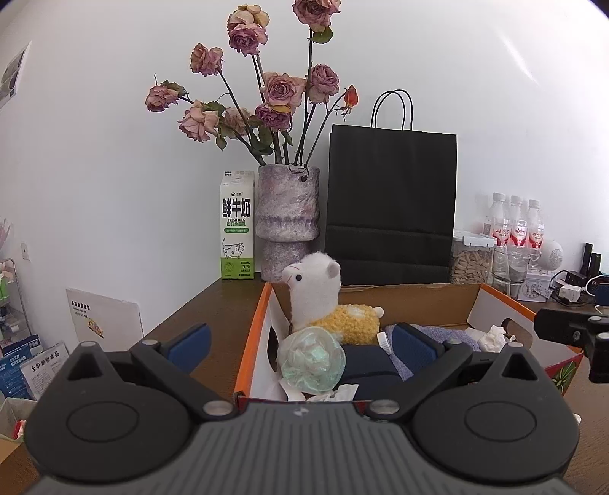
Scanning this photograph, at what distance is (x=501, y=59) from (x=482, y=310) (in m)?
0.673

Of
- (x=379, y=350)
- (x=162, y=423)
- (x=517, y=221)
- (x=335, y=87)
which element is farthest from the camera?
(x=517, y=221)

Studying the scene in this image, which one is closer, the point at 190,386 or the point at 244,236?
the point at 190,386

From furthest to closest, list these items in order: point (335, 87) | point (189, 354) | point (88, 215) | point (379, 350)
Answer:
1. point (88, 215)
2. point (335, 87)
3. point (379, 350)
4. point (189, 354)

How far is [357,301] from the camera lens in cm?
37.7

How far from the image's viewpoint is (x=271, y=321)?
0.306 m

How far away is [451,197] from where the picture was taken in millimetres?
481

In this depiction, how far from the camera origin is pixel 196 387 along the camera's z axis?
0.067 metres

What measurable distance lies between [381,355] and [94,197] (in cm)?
92.6

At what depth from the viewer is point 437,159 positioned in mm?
478

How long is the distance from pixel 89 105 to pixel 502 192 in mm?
1271

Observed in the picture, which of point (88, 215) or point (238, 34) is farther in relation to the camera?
point (88, 215)

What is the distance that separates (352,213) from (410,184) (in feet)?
0.415

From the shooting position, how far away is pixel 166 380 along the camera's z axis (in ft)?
0.222

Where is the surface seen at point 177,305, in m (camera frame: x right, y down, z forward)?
(-0.357, 0.147, 0.756)

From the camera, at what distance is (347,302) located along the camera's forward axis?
377 mm

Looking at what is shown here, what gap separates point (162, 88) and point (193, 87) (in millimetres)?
217

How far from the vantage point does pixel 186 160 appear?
0.662m

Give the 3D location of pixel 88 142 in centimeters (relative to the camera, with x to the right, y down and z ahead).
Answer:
(-71.1, -37.3, 69.1)

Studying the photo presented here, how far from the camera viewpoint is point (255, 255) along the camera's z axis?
24.34 inches

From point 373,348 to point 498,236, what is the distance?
1.496ft

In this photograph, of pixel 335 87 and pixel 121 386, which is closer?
pixel 121 386

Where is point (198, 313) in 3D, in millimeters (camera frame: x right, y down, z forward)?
(-166, 93, 429)
